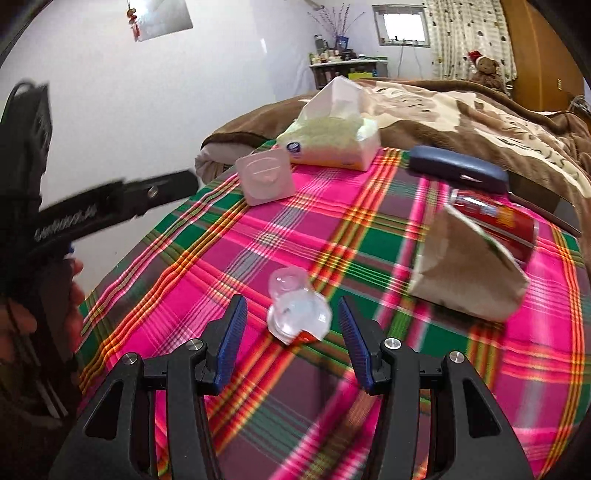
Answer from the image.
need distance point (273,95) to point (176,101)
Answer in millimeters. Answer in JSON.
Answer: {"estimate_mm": 875}
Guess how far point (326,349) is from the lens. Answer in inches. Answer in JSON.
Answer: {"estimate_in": 5.4}
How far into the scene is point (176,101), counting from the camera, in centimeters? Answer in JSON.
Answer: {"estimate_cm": 101.7}
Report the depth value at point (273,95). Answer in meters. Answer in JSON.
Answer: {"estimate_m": 1.588}
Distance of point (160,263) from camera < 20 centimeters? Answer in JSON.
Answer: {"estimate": false}
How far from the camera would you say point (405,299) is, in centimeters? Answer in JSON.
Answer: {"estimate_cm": 14.9}
